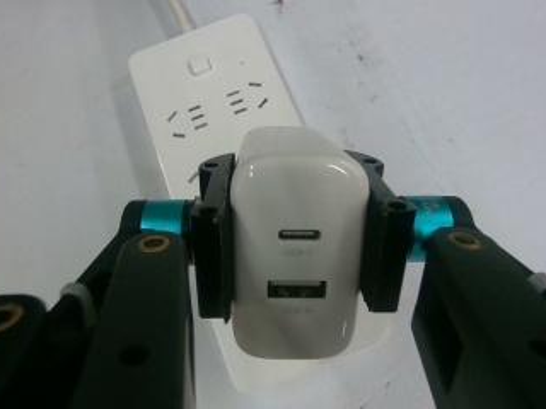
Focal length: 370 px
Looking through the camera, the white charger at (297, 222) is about 4 inches away.
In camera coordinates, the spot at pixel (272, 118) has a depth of 8 inches.
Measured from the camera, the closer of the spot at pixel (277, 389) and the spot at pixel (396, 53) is the spot at pixel (277, 389).
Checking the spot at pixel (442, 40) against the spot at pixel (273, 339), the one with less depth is the spot at pixel (273, 339).
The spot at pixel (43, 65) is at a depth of 11 inches.
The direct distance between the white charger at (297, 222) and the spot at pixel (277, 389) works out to 6 inches.
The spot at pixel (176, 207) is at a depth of 4 inches.
